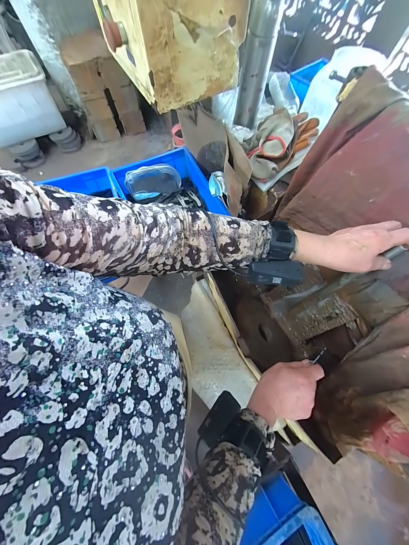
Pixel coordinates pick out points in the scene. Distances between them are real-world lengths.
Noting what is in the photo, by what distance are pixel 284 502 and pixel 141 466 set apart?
1.534 feet

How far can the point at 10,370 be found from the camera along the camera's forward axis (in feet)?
0.394

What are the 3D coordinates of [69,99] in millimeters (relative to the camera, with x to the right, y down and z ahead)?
(-1172, -1502, 1734)

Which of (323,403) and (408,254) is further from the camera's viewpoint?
(323,403)

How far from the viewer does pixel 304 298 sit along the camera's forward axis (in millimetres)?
490

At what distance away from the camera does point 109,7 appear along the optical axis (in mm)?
376

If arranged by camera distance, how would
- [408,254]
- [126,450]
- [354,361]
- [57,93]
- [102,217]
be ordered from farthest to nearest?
[57,93] → [354,361] → [408,254] → [102,217] → [126,450]

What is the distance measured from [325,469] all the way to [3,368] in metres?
1.472

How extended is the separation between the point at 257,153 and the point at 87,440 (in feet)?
1.953

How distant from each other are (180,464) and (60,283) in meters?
0.189

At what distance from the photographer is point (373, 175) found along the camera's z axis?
33.9 cm

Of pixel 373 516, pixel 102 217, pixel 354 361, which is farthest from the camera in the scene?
pixel 373 516

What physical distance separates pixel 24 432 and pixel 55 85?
2.538 metres

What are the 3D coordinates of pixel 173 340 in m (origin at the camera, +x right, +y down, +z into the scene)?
(-0.035, 0.076, 0.222)

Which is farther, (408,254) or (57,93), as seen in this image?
(57,93)

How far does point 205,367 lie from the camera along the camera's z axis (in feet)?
1.684

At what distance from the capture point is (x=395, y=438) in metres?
0.343

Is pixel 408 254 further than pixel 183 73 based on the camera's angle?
No

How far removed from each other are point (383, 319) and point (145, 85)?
2.088ft

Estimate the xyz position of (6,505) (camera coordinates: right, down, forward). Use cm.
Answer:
(-10.2, 12.1, 10.3)

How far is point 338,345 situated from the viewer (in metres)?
0.495

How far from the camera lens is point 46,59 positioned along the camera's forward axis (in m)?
1.554

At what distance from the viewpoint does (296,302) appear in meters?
0.511
